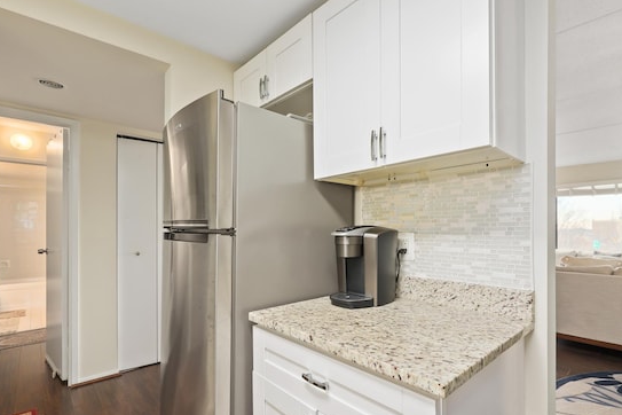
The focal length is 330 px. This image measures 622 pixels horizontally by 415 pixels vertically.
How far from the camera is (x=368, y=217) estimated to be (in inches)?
68.9

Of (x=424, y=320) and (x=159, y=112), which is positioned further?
(x=159, y=112)

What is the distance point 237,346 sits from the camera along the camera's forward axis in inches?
52.5

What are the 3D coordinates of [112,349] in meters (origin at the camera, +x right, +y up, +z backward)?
(-1.74, -1.25, -3.01)

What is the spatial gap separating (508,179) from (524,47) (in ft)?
1.57

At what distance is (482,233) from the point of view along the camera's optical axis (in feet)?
4.26

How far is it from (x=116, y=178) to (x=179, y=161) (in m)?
1.91

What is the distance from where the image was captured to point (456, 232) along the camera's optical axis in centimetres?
139

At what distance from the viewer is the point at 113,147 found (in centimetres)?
311

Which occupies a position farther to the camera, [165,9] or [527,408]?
[165,9]

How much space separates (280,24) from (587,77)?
8.80 ft

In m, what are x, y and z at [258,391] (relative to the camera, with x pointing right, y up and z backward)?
(-0.20, -0.70, -1.29)

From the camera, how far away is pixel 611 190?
651 cm

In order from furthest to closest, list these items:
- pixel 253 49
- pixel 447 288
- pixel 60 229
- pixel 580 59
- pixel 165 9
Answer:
pixel 60 229
pixel 580 59
pixel 253 49
pixel 165 9
pixel 447 288

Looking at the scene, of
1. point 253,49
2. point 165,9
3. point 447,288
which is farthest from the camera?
point 253,49

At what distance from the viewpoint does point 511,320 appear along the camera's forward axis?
3.82ft

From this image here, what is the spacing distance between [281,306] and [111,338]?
2.38 m

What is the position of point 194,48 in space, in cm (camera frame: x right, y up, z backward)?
(-71, 96, -205)

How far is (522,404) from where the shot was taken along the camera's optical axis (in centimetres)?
116

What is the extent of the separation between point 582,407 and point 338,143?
257 centimetres

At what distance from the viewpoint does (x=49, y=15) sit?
1.60m

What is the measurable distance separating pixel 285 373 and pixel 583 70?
3.20 meters

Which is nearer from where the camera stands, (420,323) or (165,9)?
(420,323)
